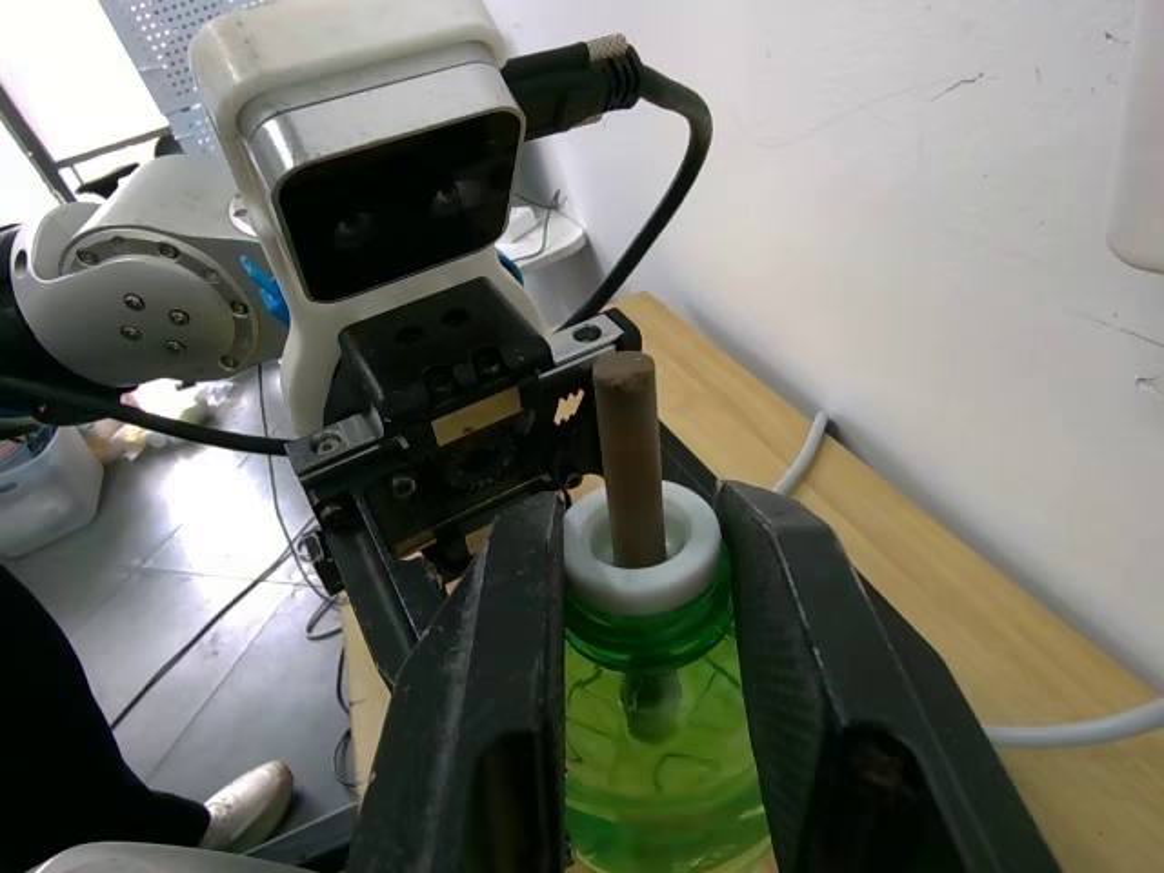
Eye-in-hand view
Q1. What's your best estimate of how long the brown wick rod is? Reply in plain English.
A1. Around 27 millimetres, longest side.

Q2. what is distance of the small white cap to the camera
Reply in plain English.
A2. That's 87 millimetres.

